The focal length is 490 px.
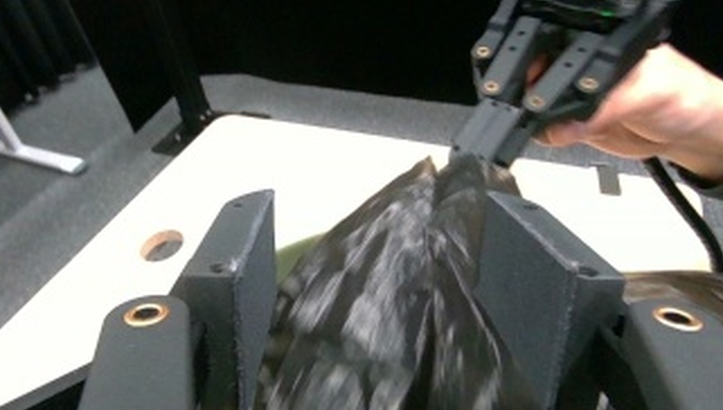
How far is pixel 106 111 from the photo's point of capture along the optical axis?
209.8cm

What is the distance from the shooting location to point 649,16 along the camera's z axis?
22.0 centimetres

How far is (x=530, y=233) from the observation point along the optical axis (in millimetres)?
85

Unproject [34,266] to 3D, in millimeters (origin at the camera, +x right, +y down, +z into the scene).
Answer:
(-996, 189, 1433)

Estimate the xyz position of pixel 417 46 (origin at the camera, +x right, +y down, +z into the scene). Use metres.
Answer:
(0.161, -0.461, 1.421)

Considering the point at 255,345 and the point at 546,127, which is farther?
the point at 546,127

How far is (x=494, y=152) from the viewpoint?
205 mm

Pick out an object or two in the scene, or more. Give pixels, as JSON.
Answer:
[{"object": "bag", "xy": [377, 307]}]

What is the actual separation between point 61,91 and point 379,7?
1766 mm

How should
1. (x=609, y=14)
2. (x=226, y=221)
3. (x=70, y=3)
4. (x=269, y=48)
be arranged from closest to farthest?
(x=226, y=221) → (x=609, y=14) → (x=70, y=3) → (x=269, y=48)

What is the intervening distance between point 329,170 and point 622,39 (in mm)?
410

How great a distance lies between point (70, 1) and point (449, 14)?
3.378 ft

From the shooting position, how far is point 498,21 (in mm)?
232

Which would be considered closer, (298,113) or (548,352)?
(548,352)

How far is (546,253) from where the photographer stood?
79 mm

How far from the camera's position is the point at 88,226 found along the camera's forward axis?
5.083 ft

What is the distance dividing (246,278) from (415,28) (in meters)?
1.413

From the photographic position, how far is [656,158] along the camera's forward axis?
299mm
